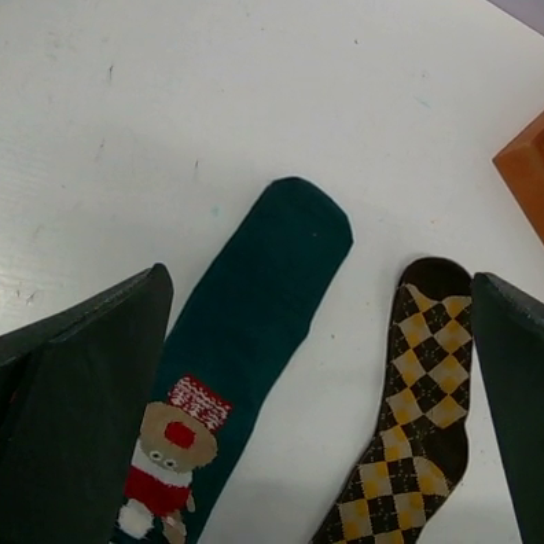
> Is the sock near column 411, row 467 still farther away than 6 centimetres along the line the tool tip is pointing?
Nope.
> In this wrist-cam shot, is the sock near column 411, row 467 right of the fingers?
Yep.
